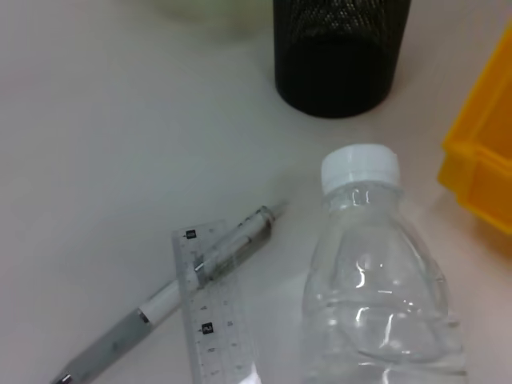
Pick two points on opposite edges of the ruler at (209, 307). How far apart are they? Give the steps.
Physical size ~ 2.9 cm
Edge pixels: (183, 313), (242, 301)
Apparent size = sqrt((242 - 183)**2 + (313 - 301)**2) = 60 px
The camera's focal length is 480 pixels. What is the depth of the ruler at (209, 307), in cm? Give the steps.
Distance = focal length * physical size / apparent size = 480 * 2.9 / 60 = 23.2 cm
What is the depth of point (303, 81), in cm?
29.8
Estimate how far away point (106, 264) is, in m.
0.26
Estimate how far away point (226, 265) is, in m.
0.25
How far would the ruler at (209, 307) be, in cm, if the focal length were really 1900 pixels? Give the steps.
Distance = focal length * physical size / apparent size = 1900 * 2.9 / 60 = 91.8 cm
